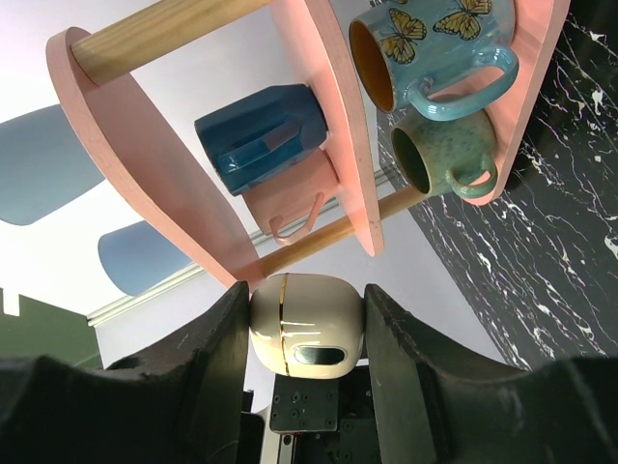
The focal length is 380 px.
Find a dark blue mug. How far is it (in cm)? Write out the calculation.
Position in the image: (265, 132)
Edge pixels: (246, 97), (283, 170)
Apparent size = √((283 − 246)² + (170 − 97)²) = 82 px
Physical size ≈ 7.5 cm
Depth = focal length × physical size ÷ apparent size = 380 × 7.5 ÷ 82 = 34.8 cm
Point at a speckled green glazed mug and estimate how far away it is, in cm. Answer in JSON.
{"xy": [447, 155], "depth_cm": 38.9}
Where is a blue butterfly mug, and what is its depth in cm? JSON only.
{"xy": [415, 48], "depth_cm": 28.9}
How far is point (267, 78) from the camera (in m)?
0.65
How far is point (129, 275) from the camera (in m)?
0.44
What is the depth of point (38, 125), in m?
0.28
